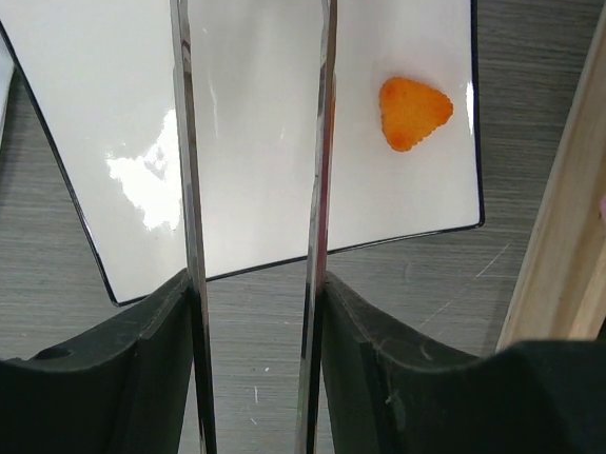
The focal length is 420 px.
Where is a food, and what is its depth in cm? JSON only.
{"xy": [414, 107], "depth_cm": 19.7}
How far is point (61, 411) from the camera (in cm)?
5.3
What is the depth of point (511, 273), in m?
0.268
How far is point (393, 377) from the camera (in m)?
0.060
